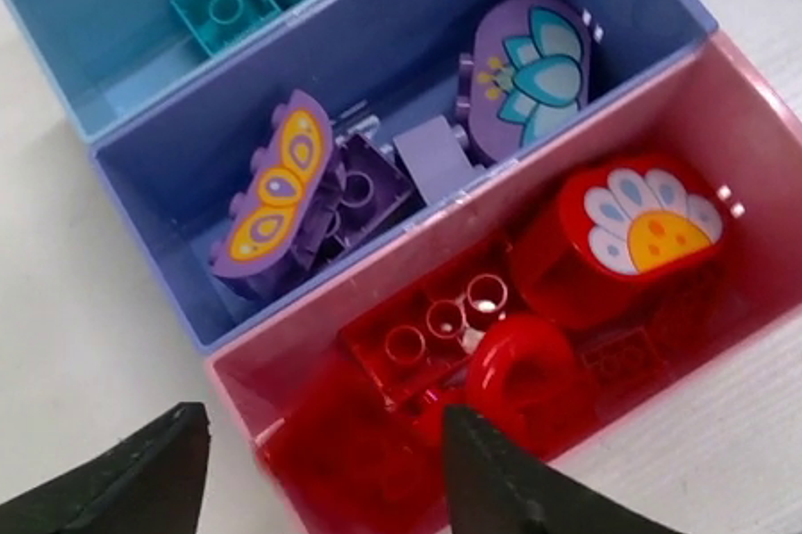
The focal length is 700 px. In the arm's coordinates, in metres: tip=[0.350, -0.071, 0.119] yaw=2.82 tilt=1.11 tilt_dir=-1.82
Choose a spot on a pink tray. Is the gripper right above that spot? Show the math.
Pink tray: pixel (797, 172)
Spot straight below the gripper: (356, 439)
Error right in the image ≈ 0.120 m
Error up in the image ≈ 0.065 m
Image right, in the arm's axes = (cos(yaw), sin(yaw)) = (cos(2.82), sin(2.82)) = (-0.949, 0.316)
Image up, in the arm's axes = (-sin(yaw), cos(yaw)) = (-0.316, -0.949)
Move = error right × image right + error up × image up = 0.120 × (-0.949, 0.316) + 0.065 × (-0.316, -0.949) = (-0.134, -0.024) m
Goal = tip + move = (0.350, -0.071) + (-0.134, -0.024) = (0.216, -0.095) m
Distance to move = √((-0.134)² + (-0.024)²) = 0.136 m
Lined up (within 0.02 m)? 0.136 ≥ 0.02, so no
